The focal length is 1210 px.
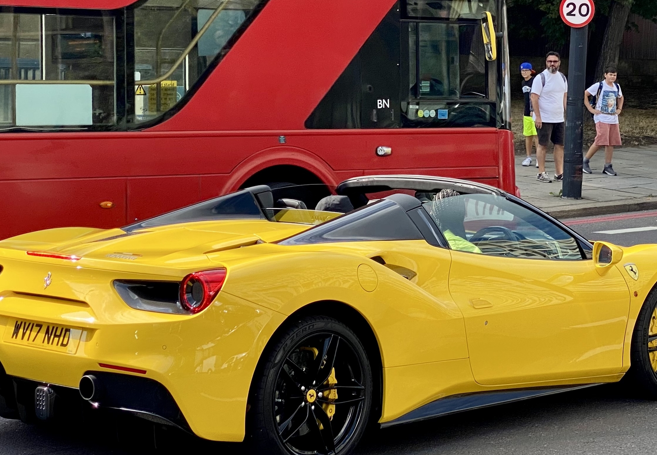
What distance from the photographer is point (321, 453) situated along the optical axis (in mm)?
5187

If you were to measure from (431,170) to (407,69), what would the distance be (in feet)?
2.93

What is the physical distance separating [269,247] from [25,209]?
3887 mm

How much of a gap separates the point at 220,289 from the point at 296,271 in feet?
1.18

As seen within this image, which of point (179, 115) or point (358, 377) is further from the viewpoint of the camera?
point (179, 115)

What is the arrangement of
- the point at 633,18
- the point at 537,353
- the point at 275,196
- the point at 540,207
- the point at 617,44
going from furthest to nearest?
1. the point at 633,18
2. the point at 617,44
3. the point at 540,207
4. the point at 275,196
5. the point at 537,353

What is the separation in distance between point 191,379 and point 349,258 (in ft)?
2.98

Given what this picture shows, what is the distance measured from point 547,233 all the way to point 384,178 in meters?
0.89

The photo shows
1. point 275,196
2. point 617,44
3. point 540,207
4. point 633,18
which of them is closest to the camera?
point 275,196

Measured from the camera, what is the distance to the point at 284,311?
4.91m

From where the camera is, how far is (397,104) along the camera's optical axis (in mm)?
10283

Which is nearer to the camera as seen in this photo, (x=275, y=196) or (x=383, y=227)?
(x=383, y=227)

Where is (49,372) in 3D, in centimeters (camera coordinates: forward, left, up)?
(501, 115, -60)

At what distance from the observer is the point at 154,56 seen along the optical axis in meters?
9.07

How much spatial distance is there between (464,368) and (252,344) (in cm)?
120

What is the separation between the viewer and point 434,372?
5443 mm

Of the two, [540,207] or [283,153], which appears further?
[540,207]

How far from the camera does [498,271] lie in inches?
228

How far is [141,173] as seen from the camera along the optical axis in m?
9.06

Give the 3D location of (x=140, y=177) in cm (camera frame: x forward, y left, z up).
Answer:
(906, 141, 38)

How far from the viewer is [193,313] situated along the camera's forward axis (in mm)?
4762

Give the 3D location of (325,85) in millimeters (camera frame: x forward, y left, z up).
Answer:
(9876, 28, 1166)

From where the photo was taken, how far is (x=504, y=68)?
436 inches
